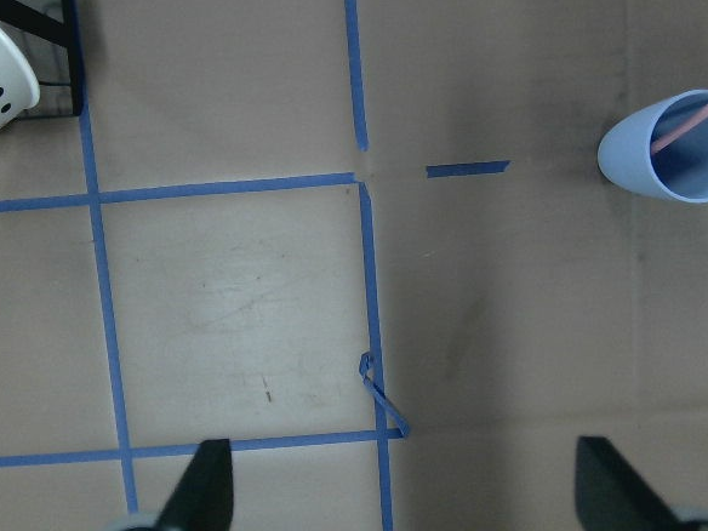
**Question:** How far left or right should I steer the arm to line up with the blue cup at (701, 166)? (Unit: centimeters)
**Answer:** 25.0 centimeters to the right or so.

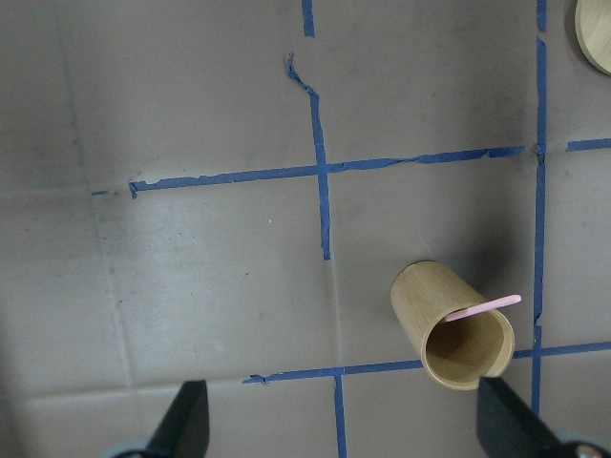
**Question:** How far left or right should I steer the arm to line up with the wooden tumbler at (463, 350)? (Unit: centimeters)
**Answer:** 14.2 centimeters to the right or so.

